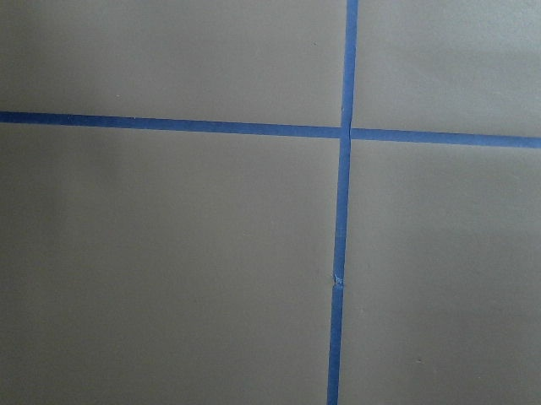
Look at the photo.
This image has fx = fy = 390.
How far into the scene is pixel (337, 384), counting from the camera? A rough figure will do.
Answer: Around 36 cm.
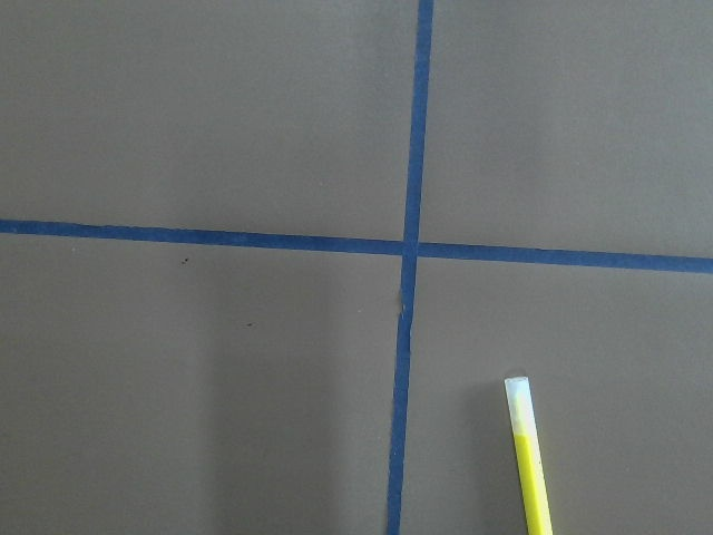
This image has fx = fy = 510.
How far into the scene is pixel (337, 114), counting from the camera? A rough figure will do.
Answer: Around 36 cm.
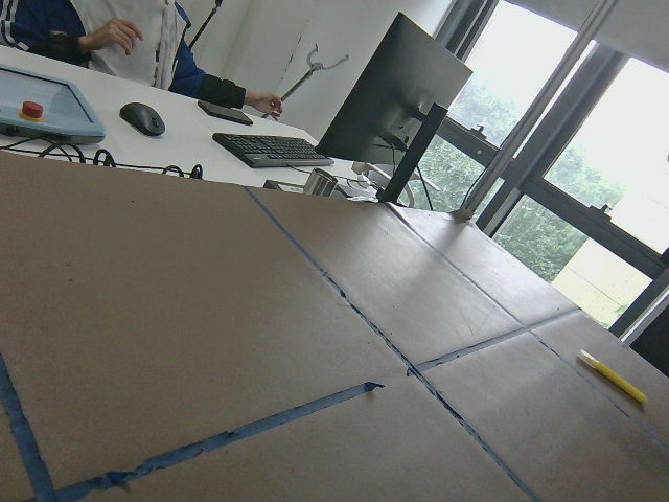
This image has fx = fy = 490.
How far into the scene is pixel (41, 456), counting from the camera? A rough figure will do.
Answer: Around 28 cm.
